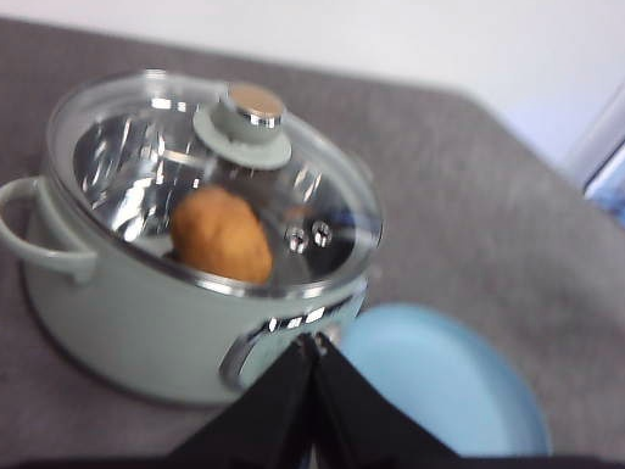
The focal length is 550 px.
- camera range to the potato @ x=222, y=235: 39cm
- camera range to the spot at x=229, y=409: 9cm
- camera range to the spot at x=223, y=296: 31cm
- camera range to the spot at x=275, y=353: 34cm
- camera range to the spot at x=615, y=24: 129cm
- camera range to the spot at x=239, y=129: 35cm
